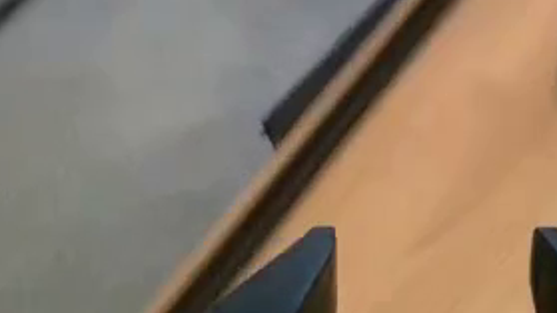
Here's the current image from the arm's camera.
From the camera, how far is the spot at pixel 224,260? 44.8cm
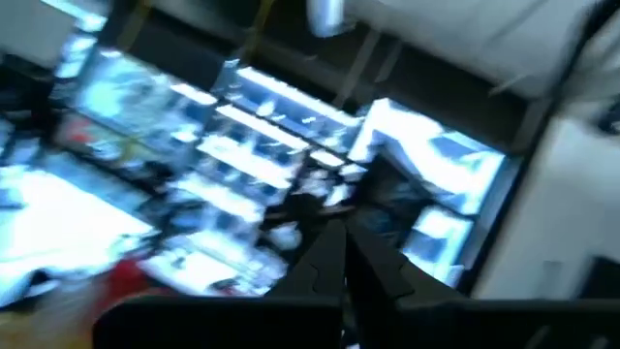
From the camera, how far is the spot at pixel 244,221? 260.2cm
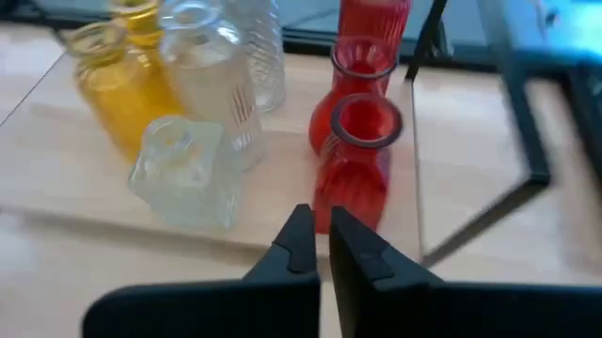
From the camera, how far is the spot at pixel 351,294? 7.5cm
